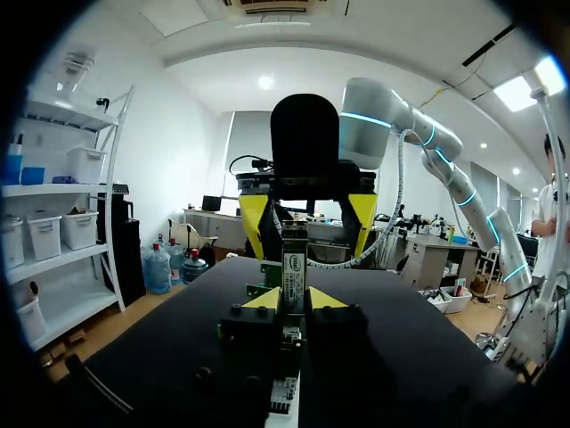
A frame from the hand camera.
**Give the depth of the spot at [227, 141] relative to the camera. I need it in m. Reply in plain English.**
Relative to the camera, the spot at [227, 141] sits at a depth of 3.08 m.

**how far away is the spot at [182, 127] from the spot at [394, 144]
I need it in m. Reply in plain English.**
The spot at [394, 144] and the spot at [182, 127] are 3.47 m apart.

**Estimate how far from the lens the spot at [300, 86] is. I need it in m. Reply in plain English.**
Along the camera's viewing axis, the spot at [300, 86] is 2.05 m out.

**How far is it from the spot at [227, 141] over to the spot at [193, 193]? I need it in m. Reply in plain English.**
The straight-line distance between the spot at [227, 141] and the spot at [193, 193] is 1.13 m.

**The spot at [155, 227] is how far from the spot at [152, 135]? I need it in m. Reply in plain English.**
The distance separating the spot at [152, 135] and the spot at [155, 227] is roughly 1.16 m.

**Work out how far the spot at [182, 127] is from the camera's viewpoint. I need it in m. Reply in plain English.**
The camera depth at the spot at [182, 127] is 2.12 m.

